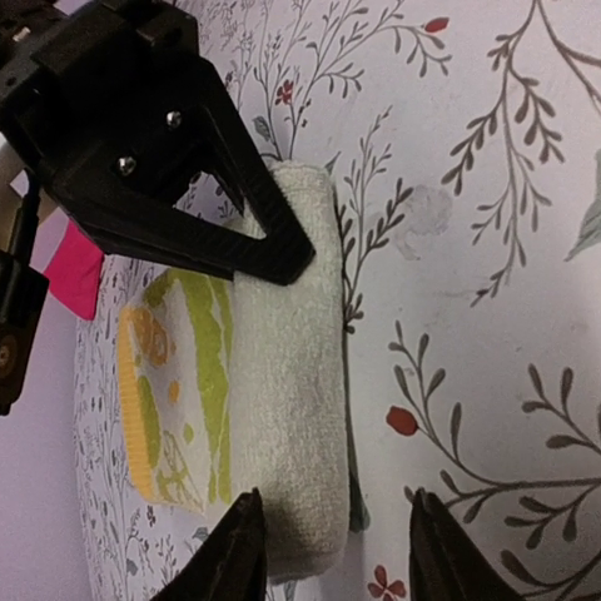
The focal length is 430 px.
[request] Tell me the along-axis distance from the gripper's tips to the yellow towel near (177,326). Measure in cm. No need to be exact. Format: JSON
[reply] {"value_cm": 11}
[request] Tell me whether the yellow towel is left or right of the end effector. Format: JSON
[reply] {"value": "left"}
